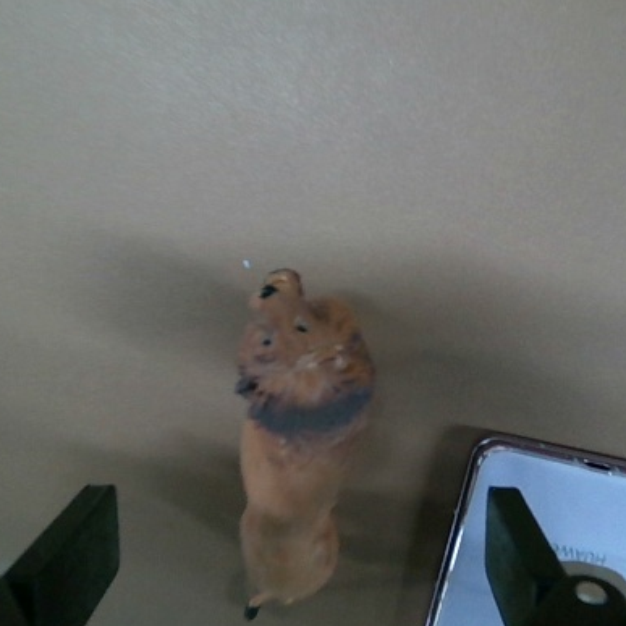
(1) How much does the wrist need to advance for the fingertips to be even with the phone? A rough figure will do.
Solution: 0.03 m
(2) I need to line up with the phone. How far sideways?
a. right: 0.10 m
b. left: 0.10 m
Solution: a. right: 0.10 m
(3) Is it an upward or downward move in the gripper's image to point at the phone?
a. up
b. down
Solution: b. down
